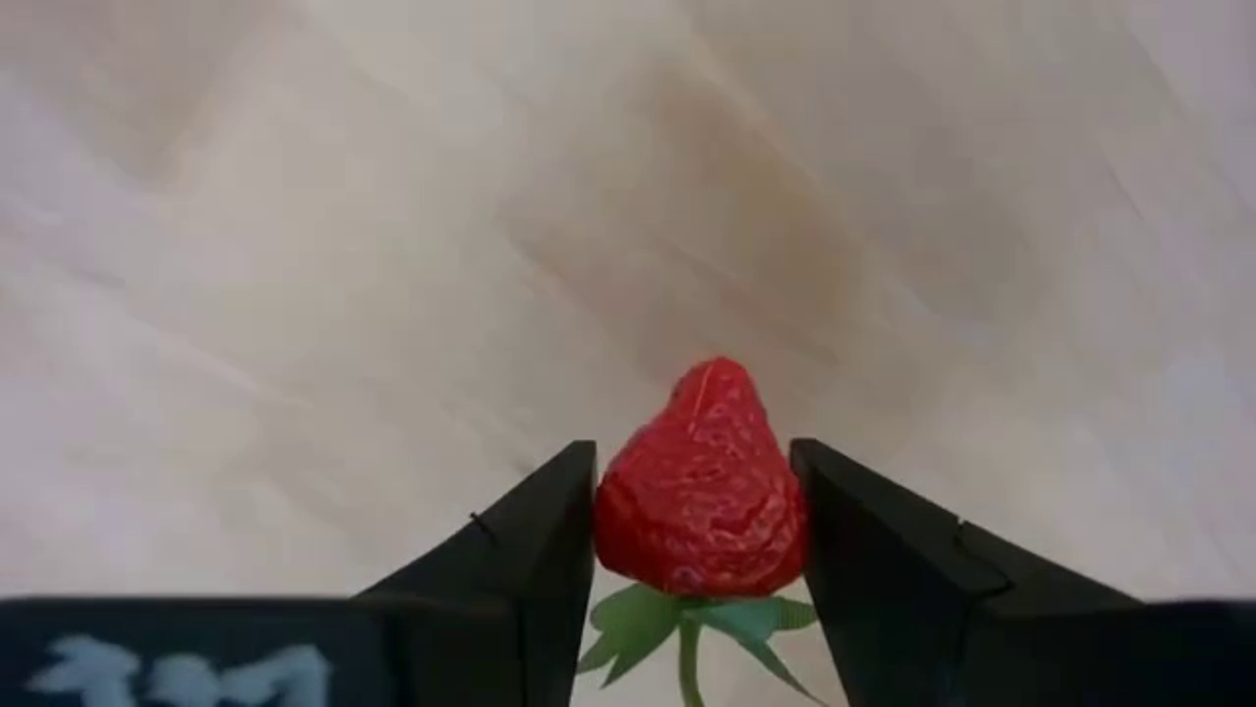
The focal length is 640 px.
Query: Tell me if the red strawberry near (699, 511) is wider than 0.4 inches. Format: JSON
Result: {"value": true}
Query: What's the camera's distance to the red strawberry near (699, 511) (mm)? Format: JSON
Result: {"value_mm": 82}
